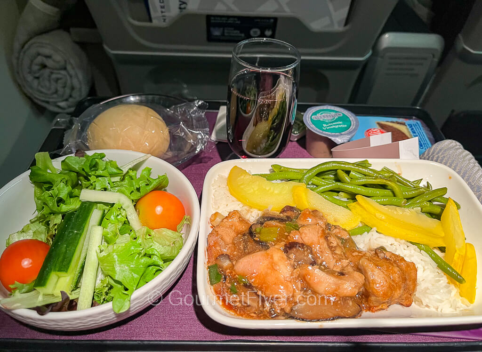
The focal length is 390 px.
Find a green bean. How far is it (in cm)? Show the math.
Position in the image: (363, 189)
Edge pixels: (312, 183), (424, 192)
Apparent size = √((424 - 312)² + (192 - 183)²) = 112 px
Actual size ≈ 8.5 cm
Distance = focal length × actual size / apparent size = 390 × 8.5 / 112 = 29.6 cm
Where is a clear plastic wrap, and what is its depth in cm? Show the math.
Position in the image: (141, 127)
Edge pixels: (65, 133), (208, 125)
Apparent size = √((208 - 65)² + (133 - 125)²) = 143 px
Actual size ≈ 12.1 cm
Distance = focal length × actual size / apparent size = 390 × 12.1 / 143 = 33.0 cm
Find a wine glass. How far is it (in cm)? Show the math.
Position in the image: (261, 97)
Edge pixels: (255, 156), (268, 39)
Apparent size = √((268 - 255)² + (156 - 39)²) = 118 px
Actual size ≈ 8.9 cm
Distance = focal length × actual size / apparent size = 390 × 8.9 / 118 = 29.4 cm
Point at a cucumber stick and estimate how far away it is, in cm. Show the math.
Position in the image: (65, 252)
Edge pixels: (47, 294), (86, 201)
Apparent size = √((86 - 47)² + (294 - 201)²) = 101 px
Actual size ≈ 5.8 cm
Distance = focal length × actual size / apparent size = 390 × 5.8 / 101 = 22.4 cm
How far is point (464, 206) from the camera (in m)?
0.289
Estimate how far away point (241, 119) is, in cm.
29.3
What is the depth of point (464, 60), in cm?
42.1
